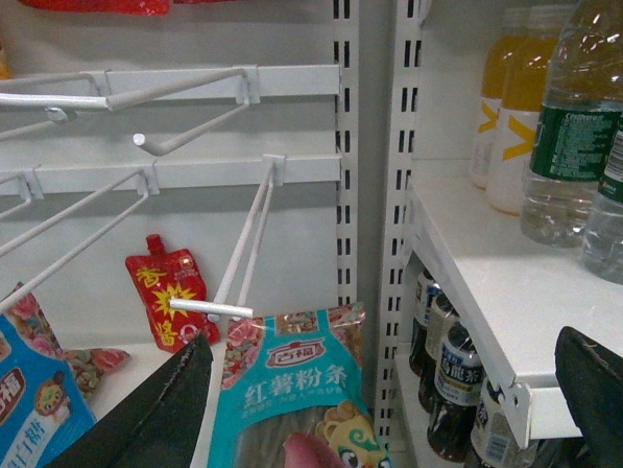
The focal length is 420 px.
right shift needed to reach the snack packet seen at (x=298, y=417)? Answer yes or no. -> no
